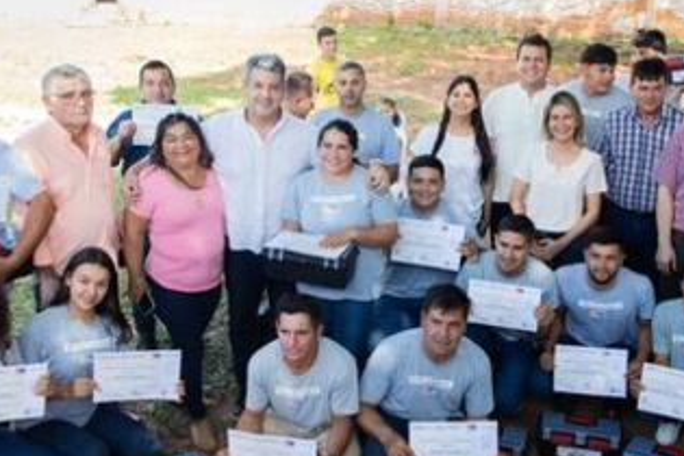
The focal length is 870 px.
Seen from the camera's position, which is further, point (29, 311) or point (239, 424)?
point (29, 311)

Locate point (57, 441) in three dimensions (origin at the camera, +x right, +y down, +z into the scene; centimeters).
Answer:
(-140, 106, 437)

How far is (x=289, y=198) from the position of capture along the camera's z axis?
4.75 meters

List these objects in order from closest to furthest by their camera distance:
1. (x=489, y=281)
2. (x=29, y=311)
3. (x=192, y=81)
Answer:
1. (x=489, y=281)
2. (x=29, y=311)
3. (x=192, y=81)

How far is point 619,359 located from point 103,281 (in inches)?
106

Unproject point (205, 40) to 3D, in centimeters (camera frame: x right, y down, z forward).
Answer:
(-281, -389, 1839)

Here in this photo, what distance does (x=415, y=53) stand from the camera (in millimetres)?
16391

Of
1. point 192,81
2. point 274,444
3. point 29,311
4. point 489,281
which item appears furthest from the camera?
point 192,81

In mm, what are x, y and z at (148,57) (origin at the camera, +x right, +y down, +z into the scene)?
(-3630, -3217, 16843)

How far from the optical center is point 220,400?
5.49 m

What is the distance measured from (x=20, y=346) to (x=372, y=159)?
2.51 meters

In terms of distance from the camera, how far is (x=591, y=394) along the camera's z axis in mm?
4697

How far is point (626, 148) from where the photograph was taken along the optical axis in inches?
205

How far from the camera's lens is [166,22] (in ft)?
66.2

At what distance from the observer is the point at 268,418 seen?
4.40 metres

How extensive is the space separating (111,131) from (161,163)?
1.59 m

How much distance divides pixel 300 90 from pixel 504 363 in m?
2.48

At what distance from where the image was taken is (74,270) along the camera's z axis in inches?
168

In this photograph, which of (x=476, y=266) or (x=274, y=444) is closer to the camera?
(x=274, y=444)

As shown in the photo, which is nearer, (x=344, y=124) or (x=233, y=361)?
(x=344, y=124)

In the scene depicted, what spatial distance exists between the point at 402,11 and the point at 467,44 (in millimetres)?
2603

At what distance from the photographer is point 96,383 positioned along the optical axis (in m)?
4.26

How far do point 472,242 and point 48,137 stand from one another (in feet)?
7.82
